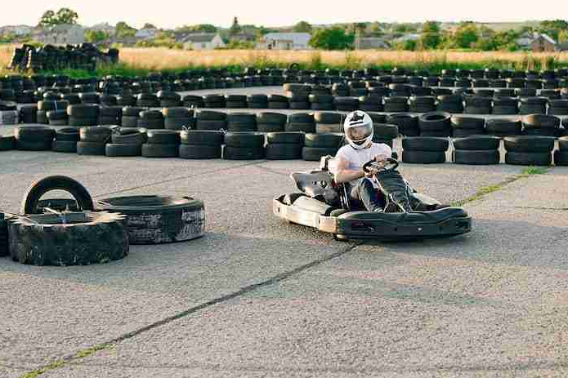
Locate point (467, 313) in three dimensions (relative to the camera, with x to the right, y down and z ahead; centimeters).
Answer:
(109, 74, 578)

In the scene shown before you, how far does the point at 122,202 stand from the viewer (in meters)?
8.44

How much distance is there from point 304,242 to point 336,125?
8.52 m

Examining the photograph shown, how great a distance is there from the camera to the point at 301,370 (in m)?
4.79

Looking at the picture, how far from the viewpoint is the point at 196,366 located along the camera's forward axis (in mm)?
4855

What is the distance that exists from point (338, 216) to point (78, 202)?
2.13m

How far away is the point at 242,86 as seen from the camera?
33.5 metres

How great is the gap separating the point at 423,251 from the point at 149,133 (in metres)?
7.61

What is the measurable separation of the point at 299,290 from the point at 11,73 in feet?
93.7

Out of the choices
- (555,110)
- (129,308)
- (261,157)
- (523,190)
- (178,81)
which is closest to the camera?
(129,308)

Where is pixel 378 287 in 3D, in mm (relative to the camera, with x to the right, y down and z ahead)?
(623, 650, 6425)

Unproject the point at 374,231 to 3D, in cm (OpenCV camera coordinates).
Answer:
(71, 33, 763)

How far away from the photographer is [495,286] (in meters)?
6.43

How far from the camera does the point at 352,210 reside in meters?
8.20

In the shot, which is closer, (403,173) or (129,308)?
(129,308)

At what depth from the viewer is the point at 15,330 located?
18.1 ft

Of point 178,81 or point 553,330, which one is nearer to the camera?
point 553,330

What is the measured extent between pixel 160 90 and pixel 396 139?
46.3 feet

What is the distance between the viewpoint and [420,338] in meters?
5.27

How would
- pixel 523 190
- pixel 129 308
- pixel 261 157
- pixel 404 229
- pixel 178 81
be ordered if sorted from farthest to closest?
pixel 178 81 → pixel 261 157 → pixel 523 190 → pixel 404 229 → pixel 129 308

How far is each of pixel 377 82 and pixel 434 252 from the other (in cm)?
2368

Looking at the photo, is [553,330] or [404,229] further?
[404,229]

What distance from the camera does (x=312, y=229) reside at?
8537mm
